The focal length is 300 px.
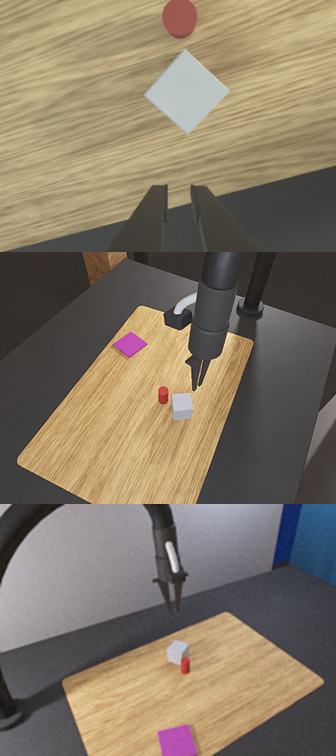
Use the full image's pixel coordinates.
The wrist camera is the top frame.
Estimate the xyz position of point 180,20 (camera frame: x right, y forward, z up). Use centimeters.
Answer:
(1.0, 22.7, 8.0)

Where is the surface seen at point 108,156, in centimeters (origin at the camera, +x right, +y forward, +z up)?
(-6.0, 30.4, -3.1)

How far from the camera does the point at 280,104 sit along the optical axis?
281mm

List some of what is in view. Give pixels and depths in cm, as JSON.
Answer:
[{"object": "cylinder", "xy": [179, 18], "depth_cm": 22.7}, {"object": "cube", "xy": [186, 92], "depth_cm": 23.6}]

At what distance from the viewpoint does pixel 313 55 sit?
270mm

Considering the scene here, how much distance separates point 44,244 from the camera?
13.06 inches

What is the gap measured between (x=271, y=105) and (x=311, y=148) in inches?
2.29

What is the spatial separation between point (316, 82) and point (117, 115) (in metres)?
0.19

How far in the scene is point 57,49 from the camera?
0.28m

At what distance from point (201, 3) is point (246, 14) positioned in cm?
4.1

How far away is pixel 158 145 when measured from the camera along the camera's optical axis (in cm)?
29.8

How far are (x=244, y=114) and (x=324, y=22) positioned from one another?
105 mm

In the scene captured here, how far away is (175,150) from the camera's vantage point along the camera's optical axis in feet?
0.98

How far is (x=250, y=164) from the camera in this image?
29.6 cm

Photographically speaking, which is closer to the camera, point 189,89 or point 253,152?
point 189,89

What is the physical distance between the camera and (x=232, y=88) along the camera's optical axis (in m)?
0.28

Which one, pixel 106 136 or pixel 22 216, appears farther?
pixel 22 216

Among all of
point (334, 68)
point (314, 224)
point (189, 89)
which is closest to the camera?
point (189, 89)
